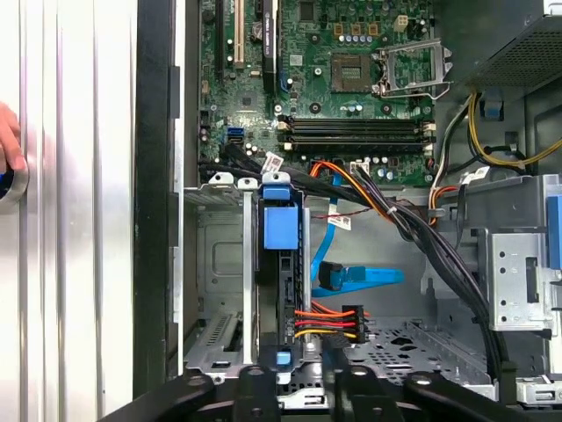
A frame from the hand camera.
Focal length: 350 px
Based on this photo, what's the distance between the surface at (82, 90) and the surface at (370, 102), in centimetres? about 31.2 cm
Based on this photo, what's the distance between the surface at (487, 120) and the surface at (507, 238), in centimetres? about 21.9 cm
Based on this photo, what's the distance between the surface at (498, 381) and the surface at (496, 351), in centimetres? about 1.9 cm
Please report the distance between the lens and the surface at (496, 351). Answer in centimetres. about 23.4 cm
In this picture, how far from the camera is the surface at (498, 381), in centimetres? about 22.8 cm
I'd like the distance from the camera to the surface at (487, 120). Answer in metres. about 0.379 m
